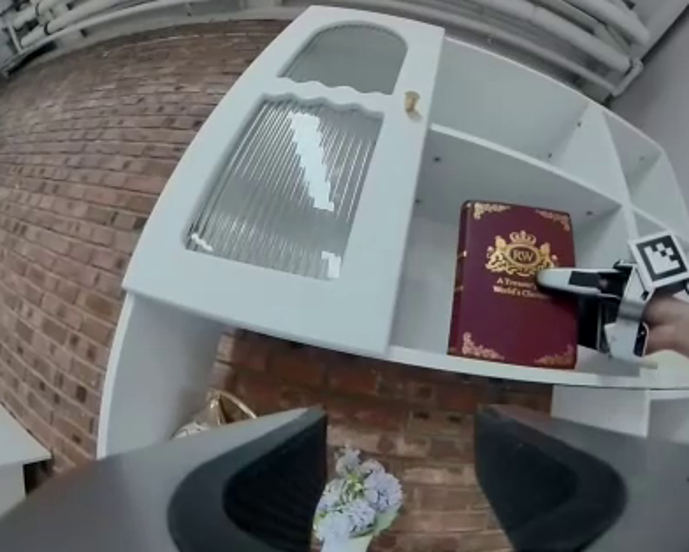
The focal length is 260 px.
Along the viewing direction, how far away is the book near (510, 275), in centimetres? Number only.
30.0
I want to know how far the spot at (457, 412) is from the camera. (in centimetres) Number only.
50.5
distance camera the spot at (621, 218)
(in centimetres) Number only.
30.7
